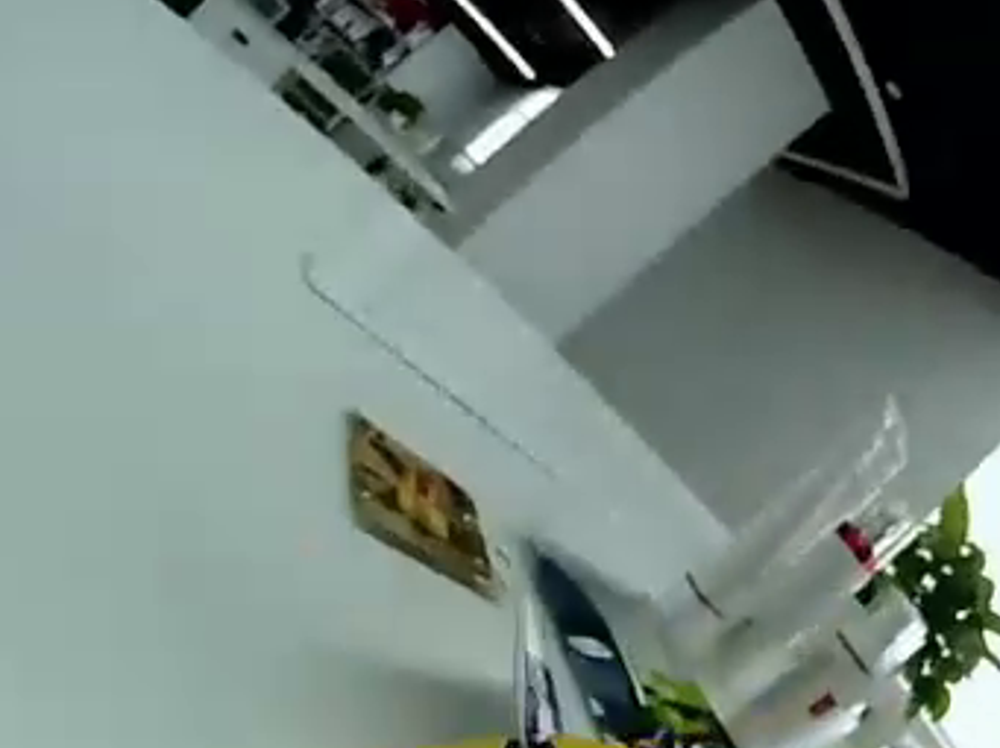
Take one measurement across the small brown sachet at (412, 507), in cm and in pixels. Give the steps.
Actual span ≈ 6.6 cm
Endpoints: (348, 462), (491, 564)
Apparent span = sqrt((491 - 348)^2 + (564 - 462)^2) = 176 px
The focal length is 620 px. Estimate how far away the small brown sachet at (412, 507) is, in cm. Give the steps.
Depth = focal length * actual span / apparent span = 620 * 6.6 / 176 = 23.2 cm
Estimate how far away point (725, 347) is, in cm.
302.4
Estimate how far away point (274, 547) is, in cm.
14.7
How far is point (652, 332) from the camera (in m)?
3.379
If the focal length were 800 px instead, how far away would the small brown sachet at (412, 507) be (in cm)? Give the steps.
Depth = focal length * actual span / apparent span = 800 * 6.6 / 176 = 30.0 cm
